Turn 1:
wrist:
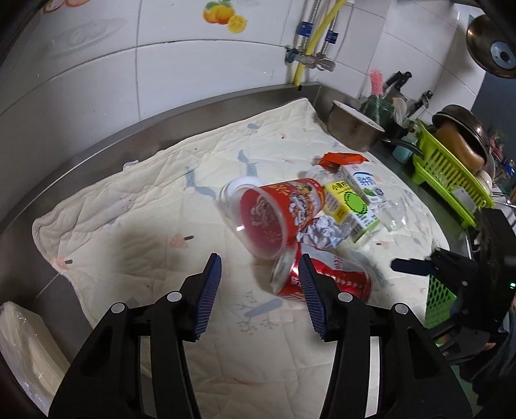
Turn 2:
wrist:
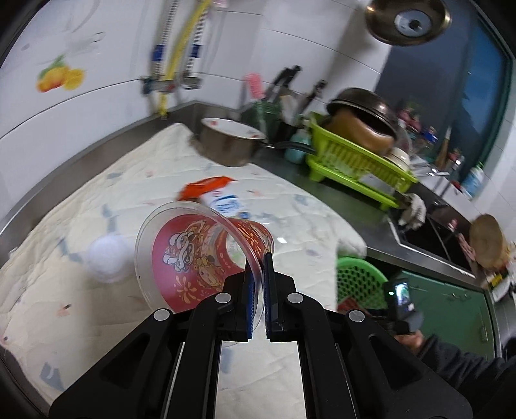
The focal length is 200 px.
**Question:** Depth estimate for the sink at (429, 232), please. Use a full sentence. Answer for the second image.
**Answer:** The sink at (429, 232) has a depth from the camera of 67.8 centimeters.

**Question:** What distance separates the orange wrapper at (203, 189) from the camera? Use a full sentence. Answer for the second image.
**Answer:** The orange wrapper at (203, 189) is at a depth of 35.8 centimeters.

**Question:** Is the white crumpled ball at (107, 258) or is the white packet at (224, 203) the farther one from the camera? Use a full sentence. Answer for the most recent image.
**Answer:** Of the white crumpled ball at (107, 258) and the white packet at (224, 203), the camera is farther from the white packet.

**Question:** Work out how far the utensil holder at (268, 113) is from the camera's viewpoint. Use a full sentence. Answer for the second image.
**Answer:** The distance between the lens and the utensil holder at (268, 113) is 64.4 centimeters.

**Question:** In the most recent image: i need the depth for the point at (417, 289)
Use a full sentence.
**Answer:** From the lens, the point at (417, 289) is about 54.5 centimeters away.

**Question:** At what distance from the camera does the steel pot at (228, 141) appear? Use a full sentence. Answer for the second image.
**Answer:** Looking through the camera, the steel pot at (228, 141) is about 49.3 centimeters away.

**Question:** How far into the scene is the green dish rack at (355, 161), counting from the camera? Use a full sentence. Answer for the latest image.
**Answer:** In camera coordinates, the green dish rack at (355, 161) has a depth of 55.8 centimeters.

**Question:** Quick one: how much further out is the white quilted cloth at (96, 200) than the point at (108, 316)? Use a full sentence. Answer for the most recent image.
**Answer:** The white quilted cloth at (96, 200) is more remote from the camera than the point at (108, 316) by 11.4 centimeters.

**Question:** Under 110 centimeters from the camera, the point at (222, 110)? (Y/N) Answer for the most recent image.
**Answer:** Y

